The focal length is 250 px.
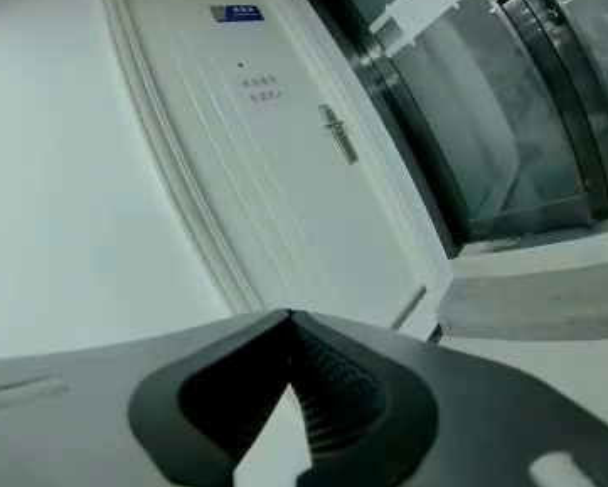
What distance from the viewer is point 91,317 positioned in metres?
0.62

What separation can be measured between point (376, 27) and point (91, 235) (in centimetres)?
168.2

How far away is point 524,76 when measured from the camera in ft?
2.47

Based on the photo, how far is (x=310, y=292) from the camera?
3.344 ft

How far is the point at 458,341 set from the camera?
1.26 meters

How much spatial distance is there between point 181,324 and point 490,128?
1559mm

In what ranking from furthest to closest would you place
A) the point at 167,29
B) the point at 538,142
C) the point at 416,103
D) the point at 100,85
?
the point at 416,103, the point at 538,142, the point at 167,29, the point at 100,85

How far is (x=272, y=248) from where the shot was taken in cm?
95.1

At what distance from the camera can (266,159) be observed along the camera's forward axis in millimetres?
966

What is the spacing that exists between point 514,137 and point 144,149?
1590 millimetres

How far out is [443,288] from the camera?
1.45 metres

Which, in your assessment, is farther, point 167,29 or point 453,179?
point 453,179

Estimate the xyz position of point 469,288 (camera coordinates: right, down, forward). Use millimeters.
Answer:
(939, 295, 1342)

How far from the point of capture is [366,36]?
1.16m

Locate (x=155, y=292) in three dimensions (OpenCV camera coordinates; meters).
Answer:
(-0.445, 0.163, 0.723)

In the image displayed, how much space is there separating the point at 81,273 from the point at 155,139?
0.48 meters

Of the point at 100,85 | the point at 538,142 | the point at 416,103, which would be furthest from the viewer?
the point at 416,103

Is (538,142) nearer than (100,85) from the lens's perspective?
No

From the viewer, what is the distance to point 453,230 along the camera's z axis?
1.45 metres

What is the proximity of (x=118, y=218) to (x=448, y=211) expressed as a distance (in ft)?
5.36

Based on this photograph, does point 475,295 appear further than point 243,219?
Yes

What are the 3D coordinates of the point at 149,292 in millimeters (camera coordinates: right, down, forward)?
(-463, 163, 714)

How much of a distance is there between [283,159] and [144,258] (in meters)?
0.64
